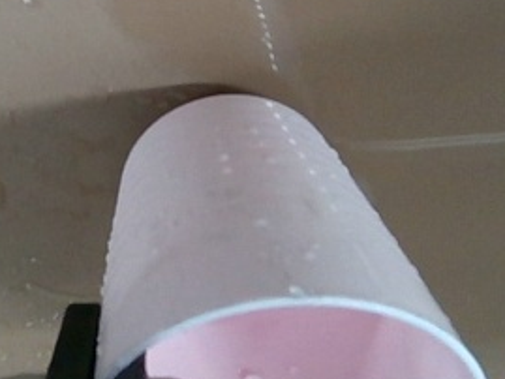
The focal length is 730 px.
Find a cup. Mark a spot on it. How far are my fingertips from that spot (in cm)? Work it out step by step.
Where the fingertips would meet: at (104, 375), depth: about 16.4 cm
Cup: at (260, 288), depth: about 11.2 cm
Ahead = object depth - fingertip depth = 11.2 - 16.4 = -5.2 cm
Right of the fingertips: about 2.7 cm
Down from the fingertips: about -3.3 cm
Total distance = sqrt(ahead^2 + right^2 + down^2) = sqrt((-5.2)^2 + 2.7^2 + (-3.3)^2) = 6.7 cm
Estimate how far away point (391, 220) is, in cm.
21.9
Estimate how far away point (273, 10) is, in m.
0.19
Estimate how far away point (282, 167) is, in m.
0.15
